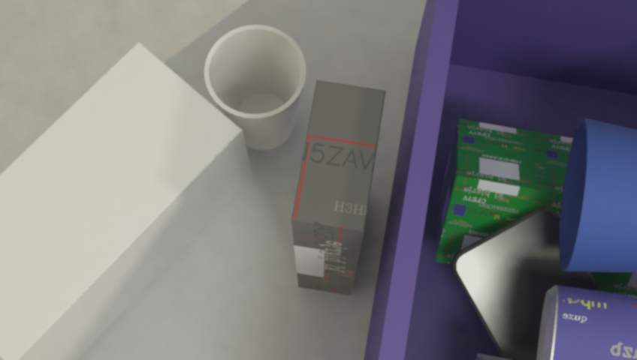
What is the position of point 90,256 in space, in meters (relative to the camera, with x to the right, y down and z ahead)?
(-0.141, 0.047, 0.559)

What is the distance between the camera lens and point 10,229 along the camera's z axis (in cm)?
56.4

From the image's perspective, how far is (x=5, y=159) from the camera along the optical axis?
1.50m

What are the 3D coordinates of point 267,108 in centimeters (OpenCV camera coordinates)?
(-3.9, -5.5, 69.1)

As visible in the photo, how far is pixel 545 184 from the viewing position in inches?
22.57

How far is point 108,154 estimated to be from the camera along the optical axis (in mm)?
579

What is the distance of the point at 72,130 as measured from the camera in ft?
1.92

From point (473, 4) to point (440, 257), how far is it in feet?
0.56

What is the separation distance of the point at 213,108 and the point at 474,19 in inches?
7.57

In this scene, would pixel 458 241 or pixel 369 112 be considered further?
pixel 458 241

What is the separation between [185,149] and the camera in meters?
0.58

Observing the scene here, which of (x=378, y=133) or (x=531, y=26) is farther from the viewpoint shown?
(x=531, y=26)

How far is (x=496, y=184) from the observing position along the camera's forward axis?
569 millimetres

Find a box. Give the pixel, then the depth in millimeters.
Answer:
(335,184), 477 millimeters

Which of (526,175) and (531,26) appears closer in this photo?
(526,175)

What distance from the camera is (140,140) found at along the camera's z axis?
582mm

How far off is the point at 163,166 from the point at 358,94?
5.99 inches

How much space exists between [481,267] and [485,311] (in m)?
0.03
